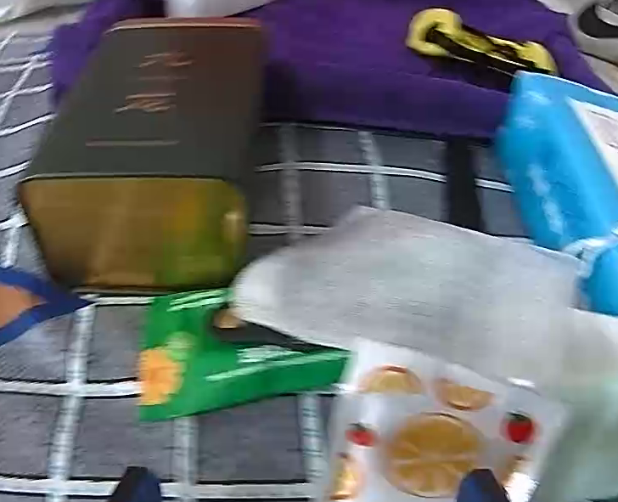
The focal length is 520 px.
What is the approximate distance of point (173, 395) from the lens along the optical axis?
16.6 cm

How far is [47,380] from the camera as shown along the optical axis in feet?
0.550

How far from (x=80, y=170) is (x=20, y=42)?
260 mm

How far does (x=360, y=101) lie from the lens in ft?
0.875

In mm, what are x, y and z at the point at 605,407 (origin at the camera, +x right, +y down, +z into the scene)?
(94, 46, 140)

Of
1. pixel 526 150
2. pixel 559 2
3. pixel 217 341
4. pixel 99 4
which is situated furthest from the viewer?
pixel 559 2

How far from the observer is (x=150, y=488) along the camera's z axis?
99 millimetres

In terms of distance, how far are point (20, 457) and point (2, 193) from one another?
0.446 ft

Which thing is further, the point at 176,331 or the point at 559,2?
the point at 559,2

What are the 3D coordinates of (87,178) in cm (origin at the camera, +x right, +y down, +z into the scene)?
(-6.9, -2.5, 15.3)

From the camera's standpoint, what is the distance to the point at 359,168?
259 mm

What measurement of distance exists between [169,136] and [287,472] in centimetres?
11.6

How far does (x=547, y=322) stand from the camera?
15.9cm

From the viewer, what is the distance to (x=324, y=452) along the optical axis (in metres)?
0.163

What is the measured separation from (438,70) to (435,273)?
0.199 m

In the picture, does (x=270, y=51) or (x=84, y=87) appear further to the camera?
(x=270, y=51)

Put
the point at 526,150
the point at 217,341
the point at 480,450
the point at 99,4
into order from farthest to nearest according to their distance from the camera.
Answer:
the point at 99,4 → the point at 526,150 → the point at 217,341 → the point at 480,450

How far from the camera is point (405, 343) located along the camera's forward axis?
159 mm

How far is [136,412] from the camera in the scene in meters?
0.164

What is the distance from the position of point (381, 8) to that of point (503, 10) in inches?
4.38

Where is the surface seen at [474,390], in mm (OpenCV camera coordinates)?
(46, 37, 135)

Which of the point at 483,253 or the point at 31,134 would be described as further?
the point at 31,134

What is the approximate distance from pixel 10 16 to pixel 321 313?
364mm
